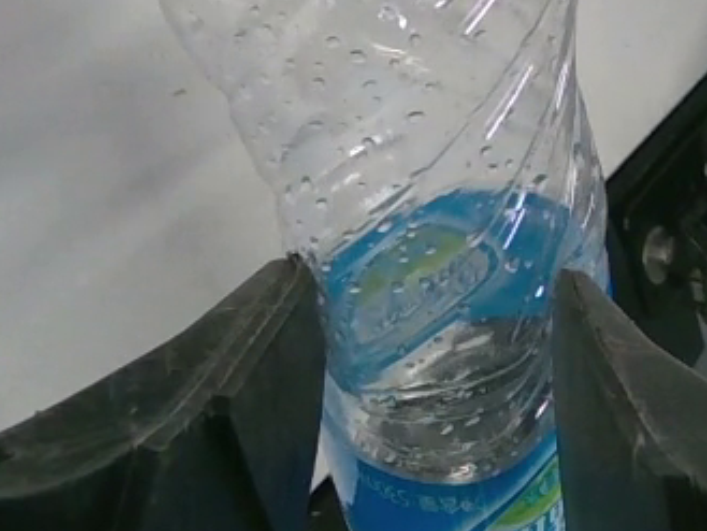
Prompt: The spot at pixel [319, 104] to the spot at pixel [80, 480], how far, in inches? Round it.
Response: Around 3 inches, point to point.

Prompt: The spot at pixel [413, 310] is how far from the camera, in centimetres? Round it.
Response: 14 centimetres from the camera.

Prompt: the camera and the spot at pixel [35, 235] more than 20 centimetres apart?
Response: yes

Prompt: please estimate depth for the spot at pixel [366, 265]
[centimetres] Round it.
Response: That's 14 centimetres.

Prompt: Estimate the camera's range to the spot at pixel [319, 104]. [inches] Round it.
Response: It's about 6 inches away.

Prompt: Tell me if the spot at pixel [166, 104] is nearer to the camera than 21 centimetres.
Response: no

